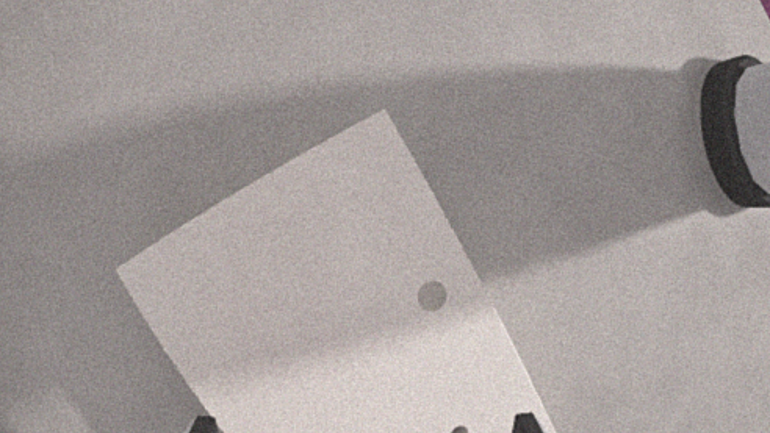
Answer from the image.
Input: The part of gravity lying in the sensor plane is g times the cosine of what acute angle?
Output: 77 deg
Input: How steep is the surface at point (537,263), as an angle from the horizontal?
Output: 0 deg
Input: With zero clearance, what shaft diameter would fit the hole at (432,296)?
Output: 1 centimeter
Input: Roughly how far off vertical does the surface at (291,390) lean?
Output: 90 deg
